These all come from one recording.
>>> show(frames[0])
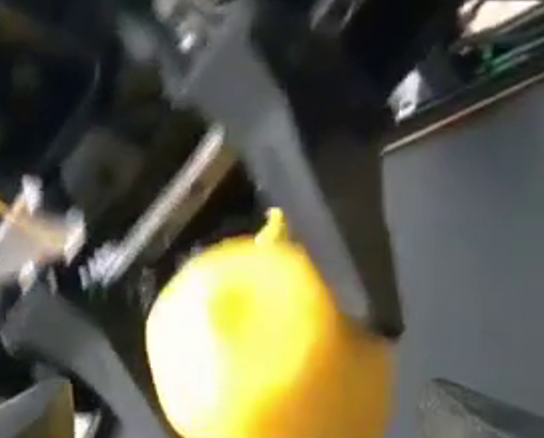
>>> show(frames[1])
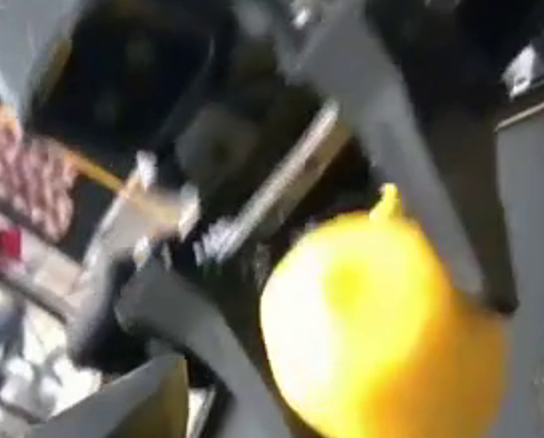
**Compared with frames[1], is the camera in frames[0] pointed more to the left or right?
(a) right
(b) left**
a

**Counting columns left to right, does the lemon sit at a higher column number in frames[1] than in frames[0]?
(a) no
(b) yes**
b

